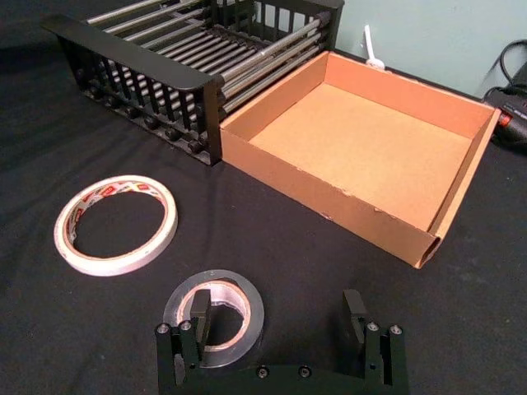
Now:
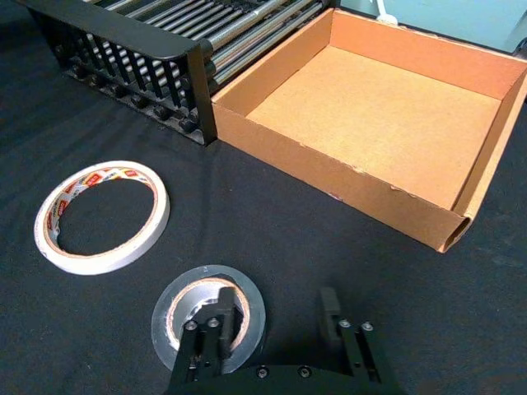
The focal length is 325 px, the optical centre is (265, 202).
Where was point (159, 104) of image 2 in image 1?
[170, 126]
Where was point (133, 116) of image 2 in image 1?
[145, 136]
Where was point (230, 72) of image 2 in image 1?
[237, 102]
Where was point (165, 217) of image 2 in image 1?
[173, 228]
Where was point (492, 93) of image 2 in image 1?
[465, 133]
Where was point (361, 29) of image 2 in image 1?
[353, 71]
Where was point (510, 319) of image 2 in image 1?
[473, 327]
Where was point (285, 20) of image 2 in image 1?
[287, 59]
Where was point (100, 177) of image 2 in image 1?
[115, 189]
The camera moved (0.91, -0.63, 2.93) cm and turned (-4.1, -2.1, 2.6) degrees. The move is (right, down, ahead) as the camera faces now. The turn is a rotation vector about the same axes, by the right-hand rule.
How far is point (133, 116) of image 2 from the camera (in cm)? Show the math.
In image 1: (145, 136)
Lens distortion: small
Corrected for the turn = (145, 136) rotated by (4.1, 2.1, -2.6) degrees = (153, 118)
Disparity in x = 153 - 133 = 20 px
Pixels from centre = 153 - 265 = -112 px
Depth = (focal length * move right - pixels from centre * move ahead) / disparity = (325 * 0.91 - (-112) * 2.93) / 20 = (295.75 - (-328.16)) / 20 = 623.91 / 20 = 31.2 cm
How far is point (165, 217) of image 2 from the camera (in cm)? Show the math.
In image 1: (173, 228)
Lens distortion: small
Corrected for the turn = (173, 228) rotated by (4.1, 2.1, -2.6) degrees = (187, 208)
Disparity in x = 187 - 165 = 22 px
Pixels from centre = 187 - 265 = -78 px
Depth = (focal length * move right - pixels from centre * move ahead) / disparity = (325 * 0.91 - (-78) * 2.93) / 22 = (295.75 - (-228.54)) / 22 = 524.29 / 22 = 23.8 cm
